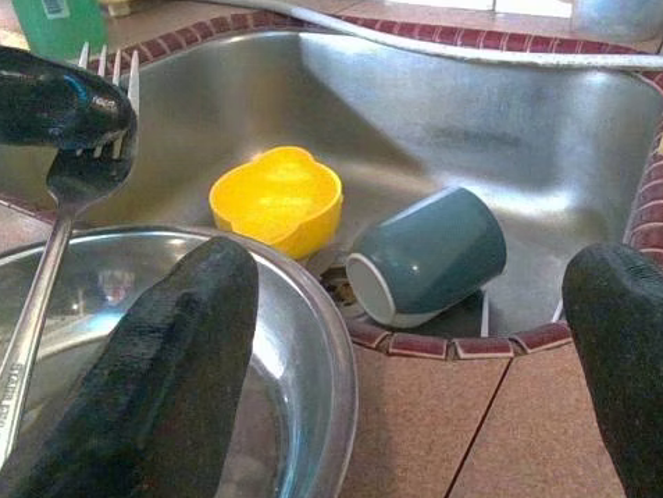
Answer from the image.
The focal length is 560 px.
Does the camera see pixel [598, 397] from a shorter distance than pixel [565, 409]? Reply YES or NO. -> YES
What's the distance to the fork located at [14, 366] from the camera position? In m, please. -> 0.156
Of pixel [439, 299] and pixel [587, 319], is the latter farther from the camera? Reply YES or NO. -> NO
Tell me how far into the scene pixel [623, 303] sits, measured from the camera. In m, please. -> 0.077
When you look at this picture and think about how far things are from the camera, which would you say is nearer, pixel [143, 302] or pixel [54, 348]? -> pixel [143, 302]
What is the distance between pixel [623, 303] and the fork located at [14, 366], measured point to point? In m, please. -> 0.150
